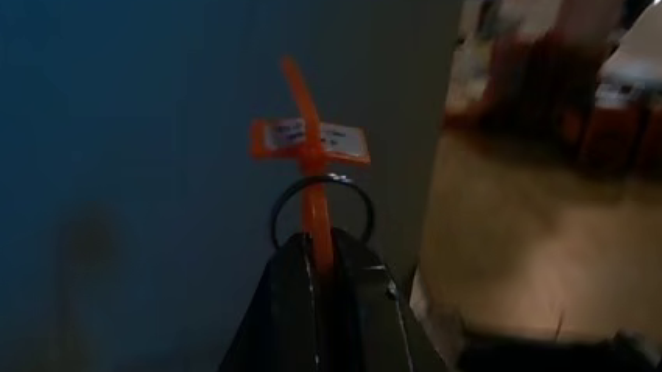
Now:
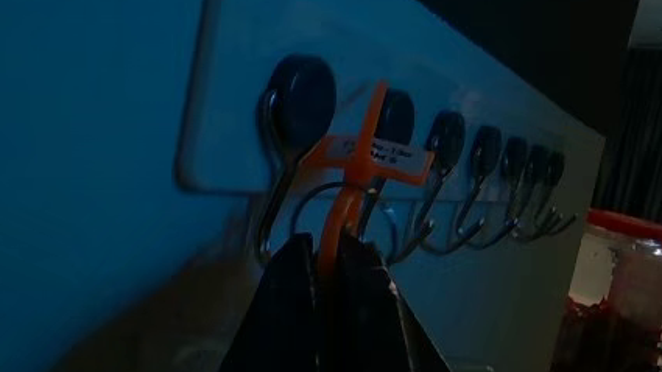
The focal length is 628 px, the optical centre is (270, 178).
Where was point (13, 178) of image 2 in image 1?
out of view
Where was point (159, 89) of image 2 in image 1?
out of view
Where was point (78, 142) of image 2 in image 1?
out of view
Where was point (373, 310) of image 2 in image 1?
on the gripper
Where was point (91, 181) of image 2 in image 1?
out of view
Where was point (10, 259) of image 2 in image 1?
out of view
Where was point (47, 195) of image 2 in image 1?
out of view
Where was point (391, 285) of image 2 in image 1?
on the gripper
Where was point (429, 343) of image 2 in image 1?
on the gripper
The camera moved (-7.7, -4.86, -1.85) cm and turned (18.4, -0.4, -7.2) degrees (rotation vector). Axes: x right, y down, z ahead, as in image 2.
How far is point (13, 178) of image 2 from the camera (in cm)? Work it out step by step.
In image 1: out of view, so can't triangulate
Depth ~ 8.0 cm
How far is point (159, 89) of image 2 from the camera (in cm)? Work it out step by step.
In image 1: out of view, so can't triangulate
Depth ~ 9.5 cm
